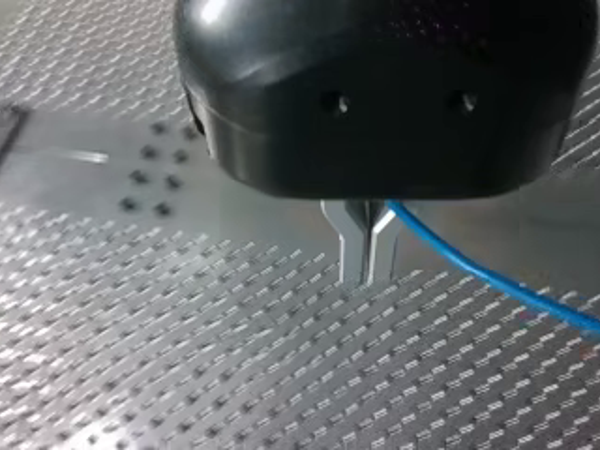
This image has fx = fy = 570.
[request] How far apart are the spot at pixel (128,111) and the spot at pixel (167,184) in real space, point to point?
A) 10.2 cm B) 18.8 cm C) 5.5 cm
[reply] A)
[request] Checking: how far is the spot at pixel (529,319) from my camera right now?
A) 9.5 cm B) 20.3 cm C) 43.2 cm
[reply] C)
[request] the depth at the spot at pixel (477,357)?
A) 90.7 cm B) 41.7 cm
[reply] B)
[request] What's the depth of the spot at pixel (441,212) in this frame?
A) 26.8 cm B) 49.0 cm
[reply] B)
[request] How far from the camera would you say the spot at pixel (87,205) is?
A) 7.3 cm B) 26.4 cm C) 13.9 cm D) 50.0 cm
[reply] D)
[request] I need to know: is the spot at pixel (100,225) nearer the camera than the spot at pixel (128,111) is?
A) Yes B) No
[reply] A)
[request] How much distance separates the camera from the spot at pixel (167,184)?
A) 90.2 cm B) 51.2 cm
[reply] B)
